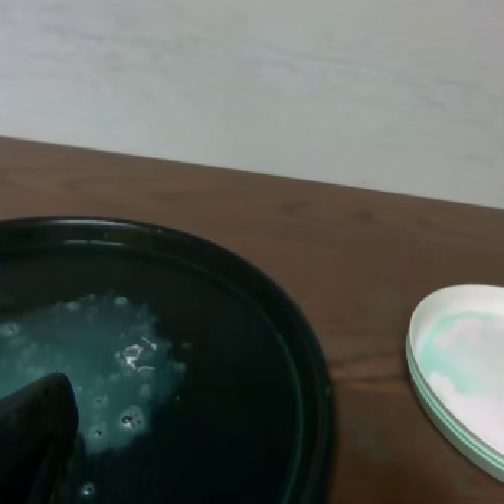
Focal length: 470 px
1. Sideways move to line up with the glossy black round tray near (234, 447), please. Measure in cm. Number only. Count right as positive.
-3.8
2. Compute the up-down displacement of the glossy black round tray from the gripper's pointing axis in the gripper frame. Measure in cm. Number only. Count up as positive.
-14.6
3. How far does the hand need to go straight ahead to be even with the glossy black round tray (cm)? Number only.
12.2
4. Robot, is the plate near (493, 336) under 45cm from your finger tips? Write 1 for yes and 0 for no.
1
